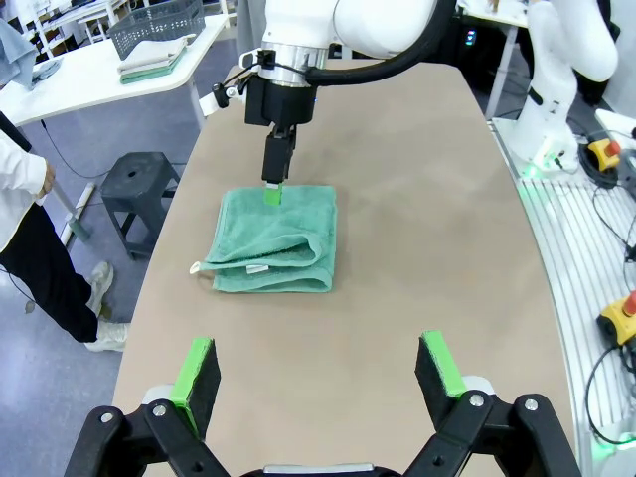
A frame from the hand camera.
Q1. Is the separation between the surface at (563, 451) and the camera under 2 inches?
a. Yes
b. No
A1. b

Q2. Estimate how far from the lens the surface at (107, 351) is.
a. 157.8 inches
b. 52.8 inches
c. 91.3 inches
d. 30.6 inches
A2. b

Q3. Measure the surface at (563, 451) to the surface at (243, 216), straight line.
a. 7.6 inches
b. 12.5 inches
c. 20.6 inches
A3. c

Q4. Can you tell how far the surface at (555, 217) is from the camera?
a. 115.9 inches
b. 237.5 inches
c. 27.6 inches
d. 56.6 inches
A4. c

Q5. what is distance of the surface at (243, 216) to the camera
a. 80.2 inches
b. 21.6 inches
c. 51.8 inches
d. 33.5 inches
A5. b

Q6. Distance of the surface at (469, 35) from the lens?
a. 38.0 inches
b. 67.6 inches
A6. b

